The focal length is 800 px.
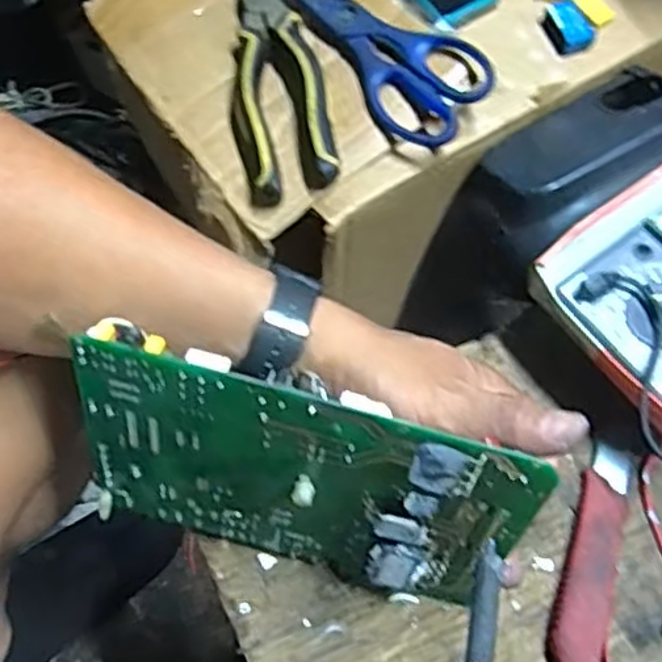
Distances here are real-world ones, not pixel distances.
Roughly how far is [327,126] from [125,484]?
0.238 metres

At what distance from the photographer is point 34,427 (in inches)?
16.88

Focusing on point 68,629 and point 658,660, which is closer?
point 658,660

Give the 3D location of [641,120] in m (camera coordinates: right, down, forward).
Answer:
(0.197, -0.134, 0.496)

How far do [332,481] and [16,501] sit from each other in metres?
0.191

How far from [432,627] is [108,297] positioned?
0.241 meters

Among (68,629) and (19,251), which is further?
(68,629)

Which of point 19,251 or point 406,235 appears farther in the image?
point 406,235

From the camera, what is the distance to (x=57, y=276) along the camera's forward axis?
0.340 m

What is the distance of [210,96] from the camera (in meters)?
0.539

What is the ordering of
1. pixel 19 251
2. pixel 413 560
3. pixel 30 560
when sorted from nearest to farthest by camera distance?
pixel 19 251 → pixel 413 560 → pixel 30 560

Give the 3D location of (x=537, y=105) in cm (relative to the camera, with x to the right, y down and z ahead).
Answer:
(13.6, -14.8, 51.8)

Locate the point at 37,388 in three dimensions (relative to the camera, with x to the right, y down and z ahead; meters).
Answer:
(-0.151, 0.029, 0.418)

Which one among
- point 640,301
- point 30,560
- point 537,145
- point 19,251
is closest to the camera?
point 19,251

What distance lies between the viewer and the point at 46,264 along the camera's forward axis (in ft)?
1.106

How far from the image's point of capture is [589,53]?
0.535 meters

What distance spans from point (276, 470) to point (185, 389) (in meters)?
0.064

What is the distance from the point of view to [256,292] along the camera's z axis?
0.366 metres

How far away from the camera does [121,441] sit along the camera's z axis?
38.3 centimetres

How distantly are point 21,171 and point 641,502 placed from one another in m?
0.367

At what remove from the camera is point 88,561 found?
2.361 ft

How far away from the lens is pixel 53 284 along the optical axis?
341mm

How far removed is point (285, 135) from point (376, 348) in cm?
20.0
